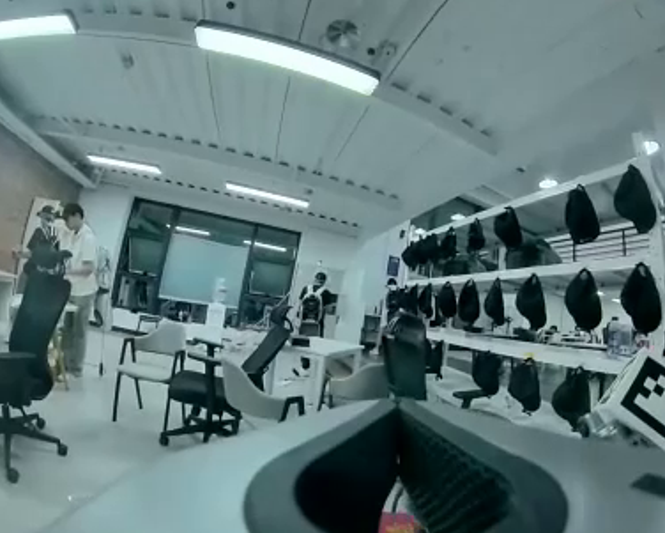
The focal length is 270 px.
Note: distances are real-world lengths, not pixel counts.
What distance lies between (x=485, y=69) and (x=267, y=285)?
4.682 metres

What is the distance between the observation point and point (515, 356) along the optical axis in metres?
1.090

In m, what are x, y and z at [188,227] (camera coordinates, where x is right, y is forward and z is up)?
(-2.767, 4.985, 0.734)

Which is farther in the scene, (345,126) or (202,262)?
(202,262)

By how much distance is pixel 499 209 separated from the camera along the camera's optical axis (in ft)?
4.584

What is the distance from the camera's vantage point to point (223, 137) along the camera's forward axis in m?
3.133

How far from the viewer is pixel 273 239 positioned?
5.129 m

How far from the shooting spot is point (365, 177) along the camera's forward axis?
3557mm

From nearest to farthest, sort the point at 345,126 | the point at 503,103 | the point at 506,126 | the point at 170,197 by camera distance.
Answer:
the point at 503,103 → the point at 506,126 → the point at 345,126 → the point at 170,197

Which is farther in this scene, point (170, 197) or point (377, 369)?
point (170, 197)

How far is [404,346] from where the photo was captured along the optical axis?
1.458 metres

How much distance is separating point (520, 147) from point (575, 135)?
0.538 meters

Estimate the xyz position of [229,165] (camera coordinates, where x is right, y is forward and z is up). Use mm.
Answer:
(-1401, 3449, 1322)

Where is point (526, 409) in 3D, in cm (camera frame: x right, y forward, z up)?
(89.7, 96.8, -70.4)

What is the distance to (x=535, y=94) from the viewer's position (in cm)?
148.0

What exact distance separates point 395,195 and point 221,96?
8.653 feet

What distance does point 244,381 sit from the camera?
1302mm

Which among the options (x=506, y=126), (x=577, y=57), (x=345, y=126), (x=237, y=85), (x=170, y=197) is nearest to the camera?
(x=577, y=57)

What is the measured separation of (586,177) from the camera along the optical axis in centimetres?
87.7

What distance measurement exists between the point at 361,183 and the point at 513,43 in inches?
104.81

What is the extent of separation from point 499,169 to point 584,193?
5.974 feet

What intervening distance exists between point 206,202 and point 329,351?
409.8 centimetres

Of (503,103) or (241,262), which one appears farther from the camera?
(241,262)
